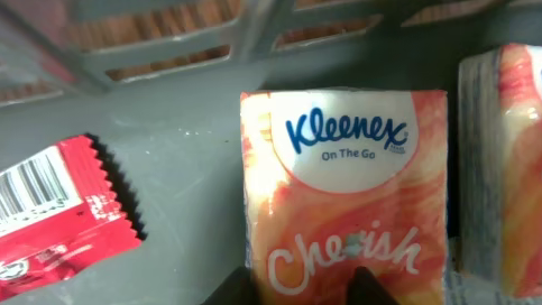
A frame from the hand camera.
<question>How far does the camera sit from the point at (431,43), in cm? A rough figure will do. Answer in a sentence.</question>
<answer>In camera coordinates, the point at (431,43) has a depth of 11 centimeters.</answer>
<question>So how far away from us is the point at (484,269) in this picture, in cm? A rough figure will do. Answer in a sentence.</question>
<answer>The camera sees the point at (484,269) at a depth of 11 centimeters.</answer>
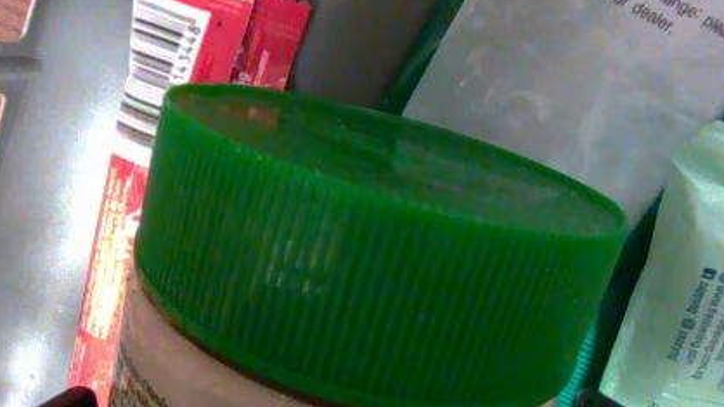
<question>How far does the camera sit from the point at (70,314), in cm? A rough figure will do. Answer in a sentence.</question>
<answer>In camera coordinates, the point at (70,314) has a depth of 13 centimeters.</answer>
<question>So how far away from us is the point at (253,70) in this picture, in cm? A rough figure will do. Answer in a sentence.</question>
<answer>The camera sees the point at (253,70) at a depth of 11 centimeters.</answer>
